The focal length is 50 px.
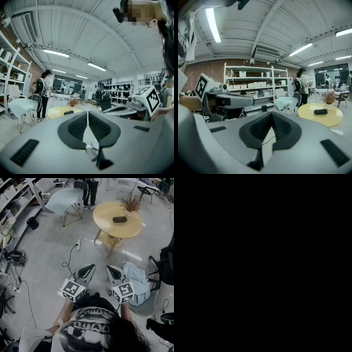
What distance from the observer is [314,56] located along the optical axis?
2222mm

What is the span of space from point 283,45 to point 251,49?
5.063ft

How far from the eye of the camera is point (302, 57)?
8.854ft

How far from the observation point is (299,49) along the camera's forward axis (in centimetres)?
151.6

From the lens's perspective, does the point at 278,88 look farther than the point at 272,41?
Yes

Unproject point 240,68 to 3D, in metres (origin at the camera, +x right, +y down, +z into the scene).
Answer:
(-1.040, -0.739, 1.974)

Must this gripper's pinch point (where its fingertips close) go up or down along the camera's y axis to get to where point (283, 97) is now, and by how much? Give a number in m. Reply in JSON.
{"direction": "down", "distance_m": 0.289}

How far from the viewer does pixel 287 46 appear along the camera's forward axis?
190.8cm

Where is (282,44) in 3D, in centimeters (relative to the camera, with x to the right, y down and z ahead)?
(76.8, -197.5, 184.7)

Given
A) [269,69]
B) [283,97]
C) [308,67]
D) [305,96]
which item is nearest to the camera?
[305,96]

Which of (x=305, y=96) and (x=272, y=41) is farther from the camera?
(x=272, y=41)

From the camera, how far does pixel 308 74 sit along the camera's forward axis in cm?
435.6

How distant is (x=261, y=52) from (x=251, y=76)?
125.9 cm

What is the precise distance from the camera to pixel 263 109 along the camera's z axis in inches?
78.08

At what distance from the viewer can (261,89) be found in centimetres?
243.9

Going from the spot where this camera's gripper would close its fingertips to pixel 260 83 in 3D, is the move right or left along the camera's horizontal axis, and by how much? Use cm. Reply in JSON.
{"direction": "left", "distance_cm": 21.2}

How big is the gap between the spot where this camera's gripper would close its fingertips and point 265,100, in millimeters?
2858

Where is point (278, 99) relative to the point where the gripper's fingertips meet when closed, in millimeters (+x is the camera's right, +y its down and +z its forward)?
(379, 313, 1283)

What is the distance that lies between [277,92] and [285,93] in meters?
0.65

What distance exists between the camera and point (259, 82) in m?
2.12

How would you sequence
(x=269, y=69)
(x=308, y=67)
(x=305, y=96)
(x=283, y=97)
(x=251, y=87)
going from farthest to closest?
(x=308, y=67) → (x=269, y=69) → (x=251, y=87) → (x=283, y=97) → (x=305, y=96)

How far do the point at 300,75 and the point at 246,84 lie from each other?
6.427ft

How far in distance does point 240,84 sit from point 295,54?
361.9cm

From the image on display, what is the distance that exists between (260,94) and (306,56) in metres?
3.90

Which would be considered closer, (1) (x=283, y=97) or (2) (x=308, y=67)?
(1) (x=283, y=97)

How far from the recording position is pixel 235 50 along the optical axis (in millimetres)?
2053

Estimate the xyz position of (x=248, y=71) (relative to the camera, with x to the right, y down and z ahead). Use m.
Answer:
(-0.843, -0.759, 2.513)
